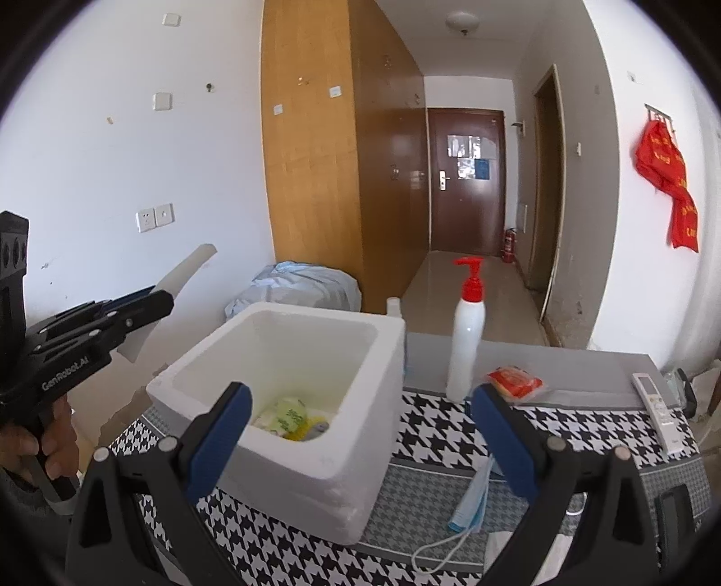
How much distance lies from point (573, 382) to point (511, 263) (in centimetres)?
332.5

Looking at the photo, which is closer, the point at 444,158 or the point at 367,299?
the point at 367,299

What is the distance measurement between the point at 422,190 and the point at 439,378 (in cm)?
294.8

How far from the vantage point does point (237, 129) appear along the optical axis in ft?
3.73

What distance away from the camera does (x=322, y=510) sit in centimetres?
14.3

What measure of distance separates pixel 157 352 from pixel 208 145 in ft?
3.23

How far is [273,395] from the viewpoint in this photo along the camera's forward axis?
31.9cm

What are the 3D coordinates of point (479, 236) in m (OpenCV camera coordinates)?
(1.616, -0.959, 3.431)

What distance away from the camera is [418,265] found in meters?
3.08

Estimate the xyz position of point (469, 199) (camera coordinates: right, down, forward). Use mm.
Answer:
(1438, -1420, 3274)

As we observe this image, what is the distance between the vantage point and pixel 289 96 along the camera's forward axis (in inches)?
45.35

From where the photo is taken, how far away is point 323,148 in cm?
124.6

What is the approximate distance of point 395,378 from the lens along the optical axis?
0.768ft

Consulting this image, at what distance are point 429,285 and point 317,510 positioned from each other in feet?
8.65

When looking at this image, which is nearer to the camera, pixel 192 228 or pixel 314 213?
pixel 192 228

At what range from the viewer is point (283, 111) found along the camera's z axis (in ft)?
3.96

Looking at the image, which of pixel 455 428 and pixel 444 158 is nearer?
pixel 455 428

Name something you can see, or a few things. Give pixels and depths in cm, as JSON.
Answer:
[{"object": "foam box", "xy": [289, 374], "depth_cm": 31.7}]
